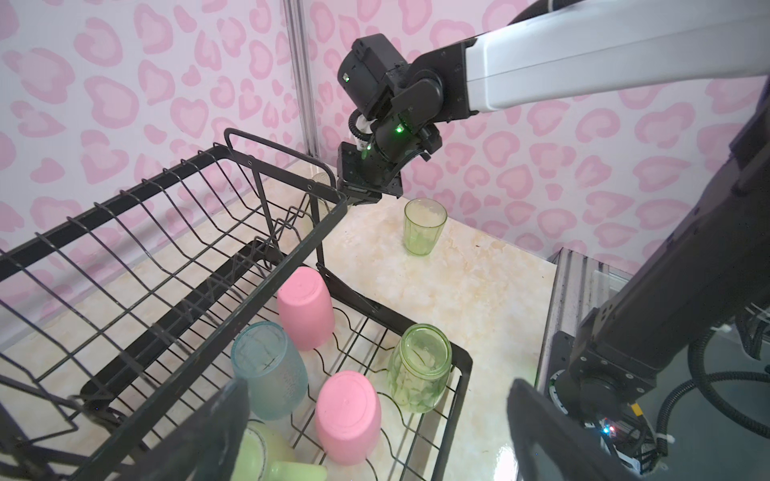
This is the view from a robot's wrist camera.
Q1. distance left right from fingers to the pink tumbler located at (306, 313)?
(a) right 8.6 cm (b) left 8.6 cm
A1. b

Q2. distance left right from fingers to the frosted teal tumbler located at (266, 358)?
(a) left 11.3 cm (b) right 11.3 cm
A2. a

